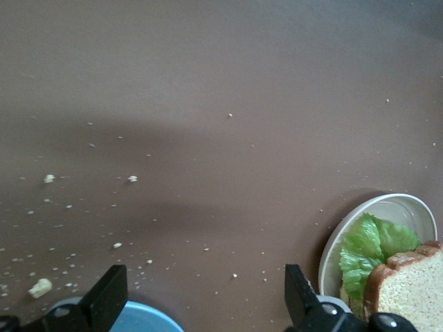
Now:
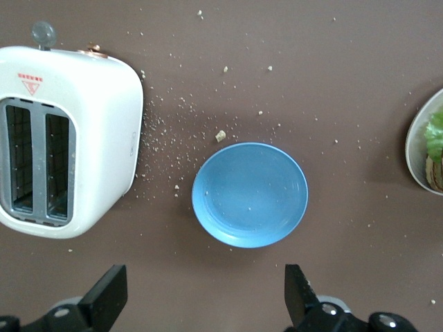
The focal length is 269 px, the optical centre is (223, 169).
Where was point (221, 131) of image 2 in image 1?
[43, 280]
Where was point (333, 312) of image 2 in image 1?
on the gripper
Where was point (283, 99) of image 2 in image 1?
[155, 223]
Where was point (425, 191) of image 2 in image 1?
hidden
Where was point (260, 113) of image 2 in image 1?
[117, 245]
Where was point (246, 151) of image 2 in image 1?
hidden
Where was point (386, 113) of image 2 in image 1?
[296, 234]
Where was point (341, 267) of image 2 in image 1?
out of view
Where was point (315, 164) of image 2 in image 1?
[207, 308]
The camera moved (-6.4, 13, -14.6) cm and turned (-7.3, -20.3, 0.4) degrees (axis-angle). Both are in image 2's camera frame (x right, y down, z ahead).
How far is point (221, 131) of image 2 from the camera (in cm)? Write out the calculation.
Match in image 1: (43, 280)
Lens distortion: small
Corrected for the turn = (43, 280) rotated by (7.3, 20.3, -0.4) degrees = (163, 230)
Disparity in y = 230 − 131 = 99 px
Pixels from centre = 230 − 169 = 61 px
Depth = (focal length × move down − pixels from centre × move ahead) ÷ disparity = (269 × 13 − 61 × (-14.6)) ÷ 99 = (3497 − (-890.6)) ÷ 99 = 4387.6 ÷ 99 = 44.3 cm
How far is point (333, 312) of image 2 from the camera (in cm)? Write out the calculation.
Match in image 1: it moves with the camera, so can't triangulate
Estimated depth ≈ 10.1 cm
